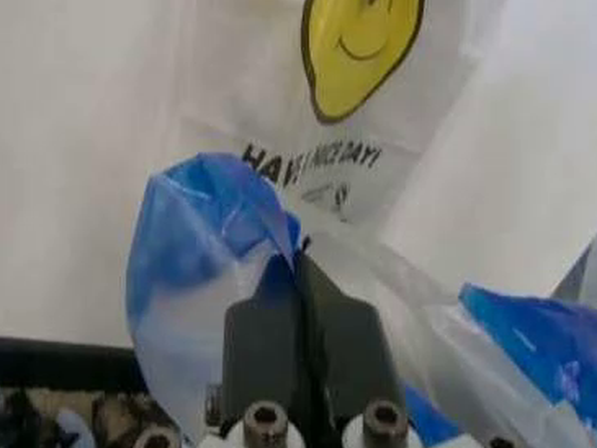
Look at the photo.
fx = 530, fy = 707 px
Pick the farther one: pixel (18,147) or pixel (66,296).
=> pixel (66,296)
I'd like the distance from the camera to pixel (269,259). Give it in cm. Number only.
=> 14.1
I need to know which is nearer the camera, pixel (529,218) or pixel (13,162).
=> pixel (13,162)
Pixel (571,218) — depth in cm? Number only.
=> 72.8
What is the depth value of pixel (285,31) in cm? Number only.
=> 34.5
